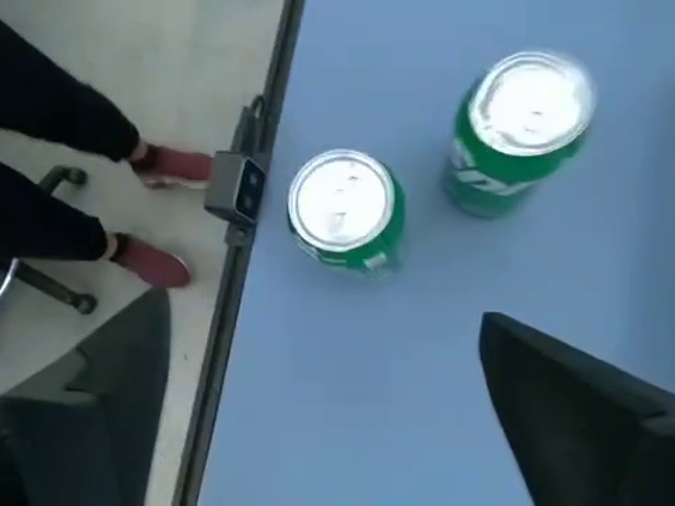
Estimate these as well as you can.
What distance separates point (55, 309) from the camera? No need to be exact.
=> 1.23 meters
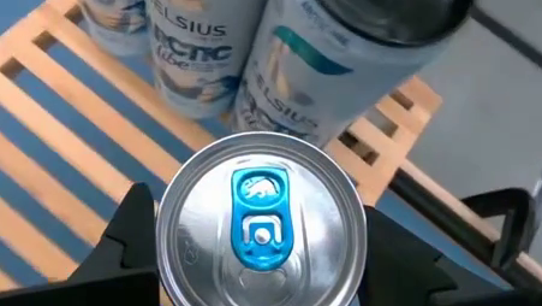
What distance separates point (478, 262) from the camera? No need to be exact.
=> 0.43 meters
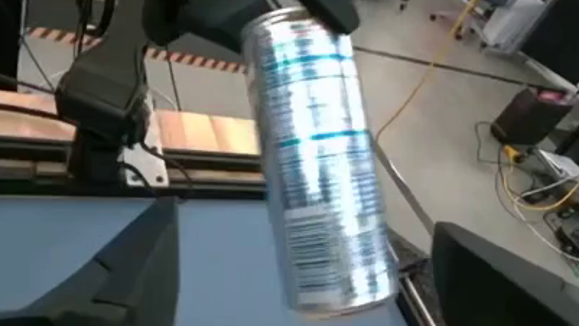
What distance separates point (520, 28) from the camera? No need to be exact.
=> 4.89 meters
